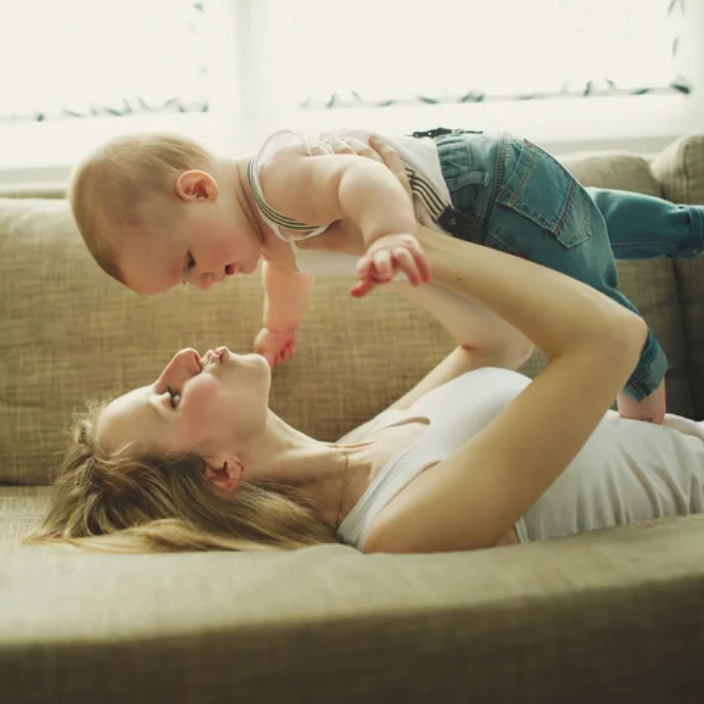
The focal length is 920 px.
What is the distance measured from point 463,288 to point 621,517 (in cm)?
38

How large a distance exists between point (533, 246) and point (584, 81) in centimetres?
142

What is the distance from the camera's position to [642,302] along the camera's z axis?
1.74 m

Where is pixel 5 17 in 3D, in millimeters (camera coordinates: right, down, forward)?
(-877, -844, 2312)

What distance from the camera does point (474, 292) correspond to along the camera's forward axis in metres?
1.04

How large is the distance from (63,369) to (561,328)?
985 mm

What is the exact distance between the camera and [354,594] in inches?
30.9

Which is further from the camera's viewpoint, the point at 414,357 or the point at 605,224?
the point at 414,357

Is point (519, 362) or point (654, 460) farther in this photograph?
point (519, 362)

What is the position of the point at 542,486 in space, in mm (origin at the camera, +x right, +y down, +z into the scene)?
(204, 144, 991)

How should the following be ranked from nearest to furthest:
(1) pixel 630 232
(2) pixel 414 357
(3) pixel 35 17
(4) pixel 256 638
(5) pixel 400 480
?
(4) pixel 256 638
(5) pixel 400 480
(1) pixel 630 232
(2) pixel 414 357
(3) pixel 35 17

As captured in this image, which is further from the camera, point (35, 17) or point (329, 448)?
point (35, 17)

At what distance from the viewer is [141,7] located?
2343 mm

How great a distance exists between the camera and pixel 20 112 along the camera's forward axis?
7.55 feet

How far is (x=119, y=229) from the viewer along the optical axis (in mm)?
1102

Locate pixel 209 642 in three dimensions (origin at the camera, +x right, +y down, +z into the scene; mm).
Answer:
(-110, 225, 721)

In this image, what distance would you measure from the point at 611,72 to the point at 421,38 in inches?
20.4

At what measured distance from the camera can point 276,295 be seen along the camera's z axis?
4.80 ft

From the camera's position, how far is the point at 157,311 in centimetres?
167

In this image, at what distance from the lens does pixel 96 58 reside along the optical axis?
2333 millimetres

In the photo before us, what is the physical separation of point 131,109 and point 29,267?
79 centimetres

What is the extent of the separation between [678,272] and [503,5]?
988 millimetres

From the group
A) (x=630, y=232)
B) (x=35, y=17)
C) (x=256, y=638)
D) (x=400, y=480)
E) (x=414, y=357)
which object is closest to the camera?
(x=256, y=638)
